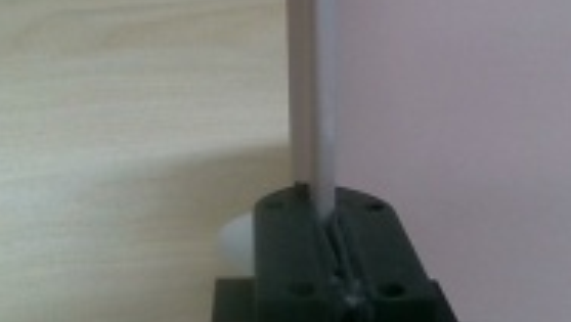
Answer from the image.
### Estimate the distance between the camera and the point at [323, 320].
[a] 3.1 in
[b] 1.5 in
a

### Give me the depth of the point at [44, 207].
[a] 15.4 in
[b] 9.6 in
b

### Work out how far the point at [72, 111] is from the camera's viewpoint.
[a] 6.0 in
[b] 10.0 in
b

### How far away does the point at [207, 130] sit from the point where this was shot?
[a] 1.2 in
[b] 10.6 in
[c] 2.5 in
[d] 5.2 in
b

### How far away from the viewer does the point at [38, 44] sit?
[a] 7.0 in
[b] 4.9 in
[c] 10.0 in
c

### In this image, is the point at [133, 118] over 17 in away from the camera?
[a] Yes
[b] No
b

